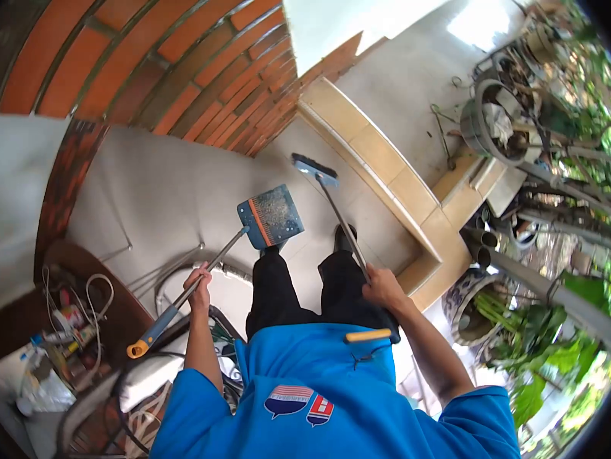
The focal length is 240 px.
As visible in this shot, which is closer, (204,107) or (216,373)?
(216,373)

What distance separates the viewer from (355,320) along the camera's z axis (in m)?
0.578

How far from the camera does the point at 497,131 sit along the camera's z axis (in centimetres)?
60.5

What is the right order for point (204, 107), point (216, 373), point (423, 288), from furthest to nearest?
point (423, 288) > point (204, 107) > point (216, 373)

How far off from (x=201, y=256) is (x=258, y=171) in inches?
21.56

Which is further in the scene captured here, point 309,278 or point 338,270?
point 309,278

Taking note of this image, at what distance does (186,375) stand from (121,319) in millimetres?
504

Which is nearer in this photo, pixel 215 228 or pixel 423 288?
pixel 423 288

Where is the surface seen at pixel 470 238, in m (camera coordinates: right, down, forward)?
(0.862, 0.053, 1.009)

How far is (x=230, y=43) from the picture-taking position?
1.002ft

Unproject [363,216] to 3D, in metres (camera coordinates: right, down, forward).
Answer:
(0.300, -0.067, 1.191)

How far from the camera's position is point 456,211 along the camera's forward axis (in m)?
0.956

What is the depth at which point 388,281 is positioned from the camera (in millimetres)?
461

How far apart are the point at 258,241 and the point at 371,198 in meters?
0.598

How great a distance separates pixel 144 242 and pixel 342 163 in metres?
1.275

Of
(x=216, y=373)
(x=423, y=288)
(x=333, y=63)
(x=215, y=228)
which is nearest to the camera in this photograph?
(x=216, y=373)

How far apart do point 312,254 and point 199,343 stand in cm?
87.3

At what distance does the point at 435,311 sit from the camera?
1.393 m

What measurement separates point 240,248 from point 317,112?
2.553 ft

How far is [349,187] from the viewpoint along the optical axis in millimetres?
1163

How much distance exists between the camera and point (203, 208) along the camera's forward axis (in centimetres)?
118.8

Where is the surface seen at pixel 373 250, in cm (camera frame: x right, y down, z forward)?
(36.2, 10.9, 121.0)

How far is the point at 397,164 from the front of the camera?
93.1 cm
